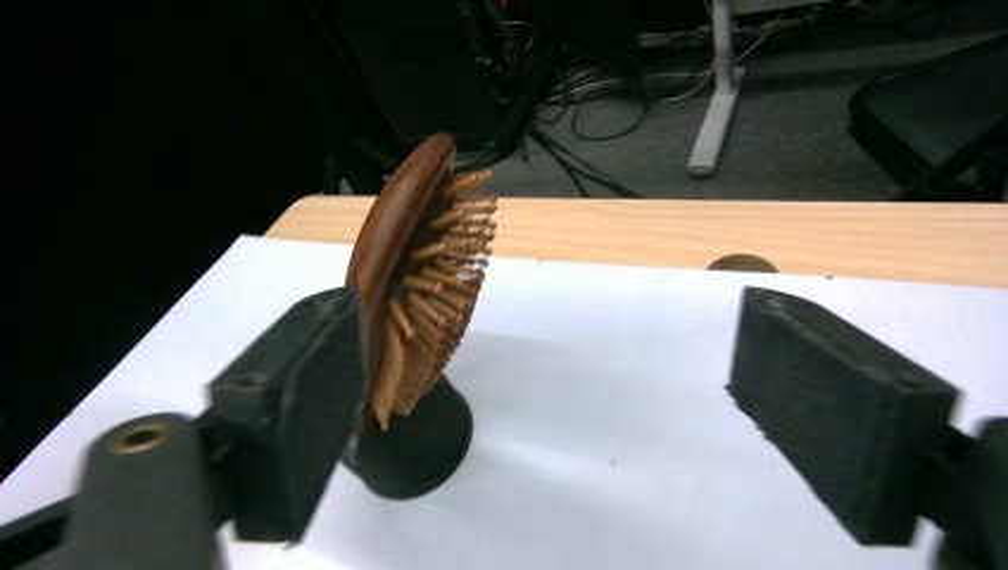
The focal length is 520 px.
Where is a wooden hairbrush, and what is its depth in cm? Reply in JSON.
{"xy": [421, 248], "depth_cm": 16.7}
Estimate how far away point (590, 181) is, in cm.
152.4
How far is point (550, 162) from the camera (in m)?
1.656
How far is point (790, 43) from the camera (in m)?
1.644
